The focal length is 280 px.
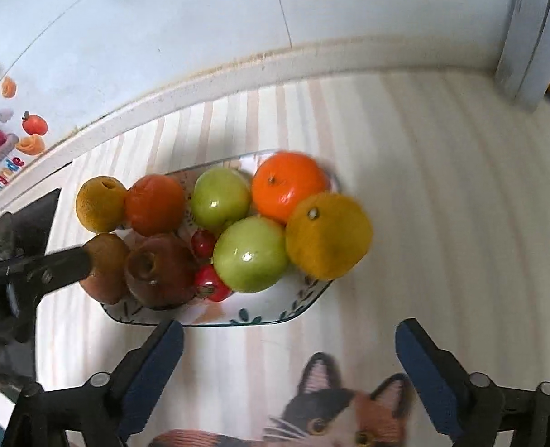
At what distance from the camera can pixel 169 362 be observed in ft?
0.326

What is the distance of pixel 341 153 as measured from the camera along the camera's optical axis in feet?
0.906

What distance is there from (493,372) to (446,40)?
1.291ft

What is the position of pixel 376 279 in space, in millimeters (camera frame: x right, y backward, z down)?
(84, -219, 46)

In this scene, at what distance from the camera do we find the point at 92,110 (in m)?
0.352

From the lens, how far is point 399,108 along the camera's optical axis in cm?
28.3

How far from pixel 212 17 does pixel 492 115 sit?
358 mm

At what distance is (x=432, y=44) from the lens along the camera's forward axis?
270 millimetres

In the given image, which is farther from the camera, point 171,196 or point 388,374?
point 171,196

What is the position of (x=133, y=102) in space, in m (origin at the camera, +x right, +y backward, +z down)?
(-0.213, -0.355, -0.185)

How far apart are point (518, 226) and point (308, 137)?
0.242 metres

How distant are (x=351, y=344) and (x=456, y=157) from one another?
0.216 metres

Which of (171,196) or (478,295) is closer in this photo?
(478,295)

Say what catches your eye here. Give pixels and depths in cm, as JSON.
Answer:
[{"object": "fruit-crowded plate", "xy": [253, 320], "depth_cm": 20.2}]

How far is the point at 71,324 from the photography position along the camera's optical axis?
27.8cm

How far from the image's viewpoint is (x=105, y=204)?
240mm

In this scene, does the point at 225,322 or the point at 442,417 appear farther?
the point at 225,322

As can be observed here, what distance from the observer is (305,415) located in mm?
186
